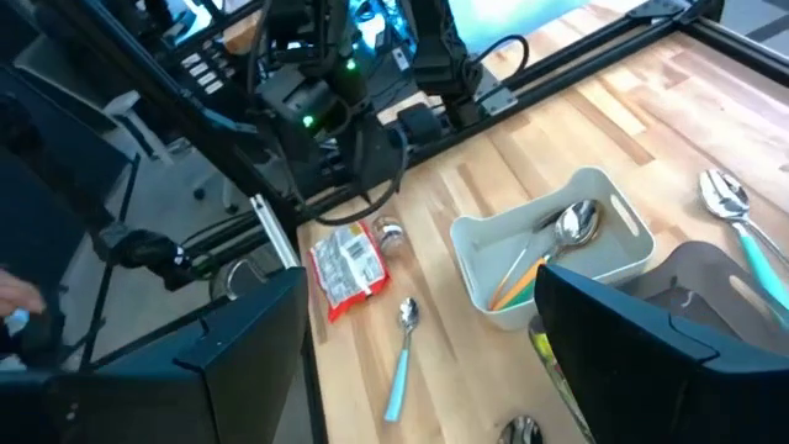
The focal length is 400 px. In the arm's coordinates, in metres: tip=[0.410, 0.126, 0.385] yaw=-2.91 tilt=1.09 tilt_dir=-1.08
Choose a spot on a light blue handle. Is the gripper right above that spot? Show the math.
Light blue handle: pixel (398, 384)
Where the gripper would land: below the picture
Gap right in the picture ≈ -0.185 m
Gap up in the picture ≈ 0.090 m
Picture right, in the arm's axes = (cos(yaw), sin(yaw)) = (cos(-2.91), sin(-2.91)) = (-0.973, -0.230)
Picture up, in the arm's axes = (-sin(yaw), cos(yaw)) = (0.230, -0.973)
Move = gap right × picture right + gap up × picture up = -0.185 × (-0.973, -0.230) + 0.090 × (0.230, -0.973) = (0.201, -0.045) m
Target = tip + move = (0.410, 0.126) + (0.201, -0.045) = (0.611, 0.081) m
Length of the move = √(0.201² + (-0.045)²) = 0.206 m
Lined up (within 0.02 m)? 0.206 ≥ 0.02, so no
